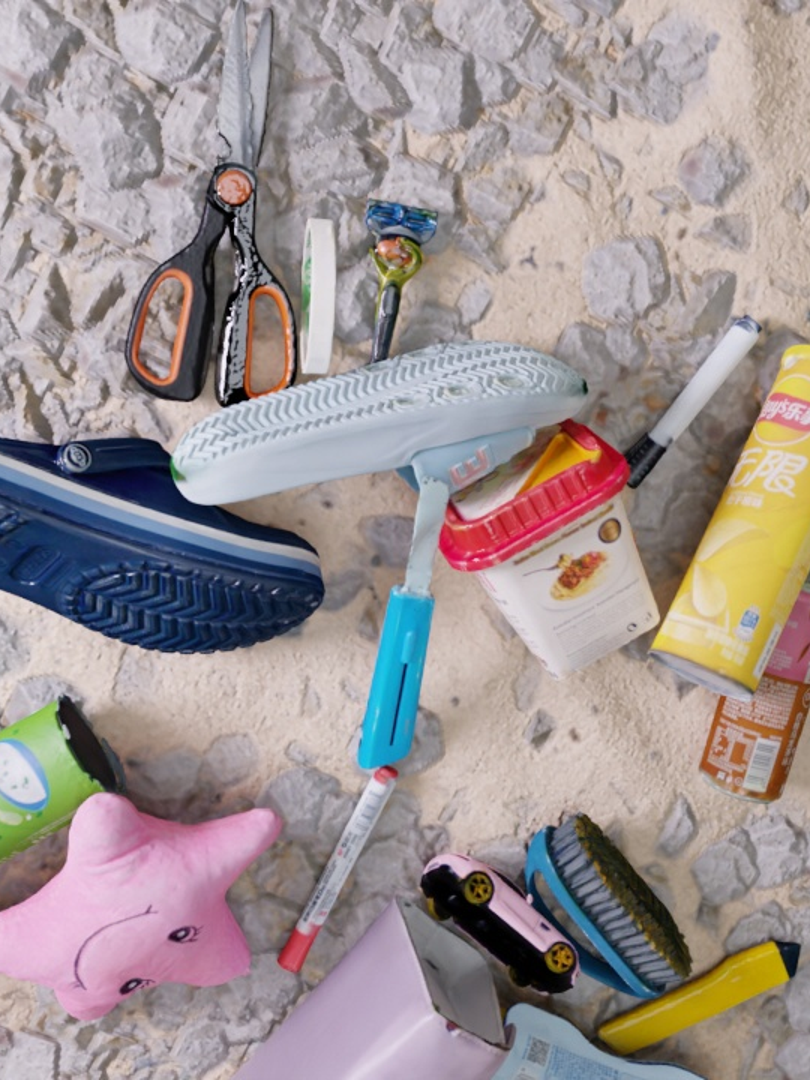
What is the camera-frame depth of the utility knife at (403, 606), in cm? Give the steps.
Edges: (426, 482), (381, 767)
Physical size parallel to the image plane ≈ 16.8 cm
Size in the image = √((426 - 381)² + (767 - 482)²) = 289 px
Focal length ≈ 1380 px
Distance from the camera = focal length · physical size / size in the image = 1380 · 16.8 / 289 = 80.2 cm
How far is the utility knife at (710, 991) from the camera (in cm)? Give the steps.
Edges: (601, 1043), (800, 949)
Physical size parallel to the image plane ≈ 15.2 cm
Size in the image = √((800 - 601)² + (1043 - 949)²) = 220 px
Distance from the camera = focal length · physical size / size in the image = 1380 · 15.2 / 220 = 95.3 cm
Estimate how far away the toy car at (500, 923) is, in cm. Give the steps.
Edges: (427, 862), (574, 982)
Physical size parallel to the image plane ≈ 12.2 cm
Size in the image = √((574 - 427)² + (982 - 862)²) = 190 px
Distance from the camera = focal length · physical size / size in the image = 1380 · 12.2 / 190 = 88.6 cm
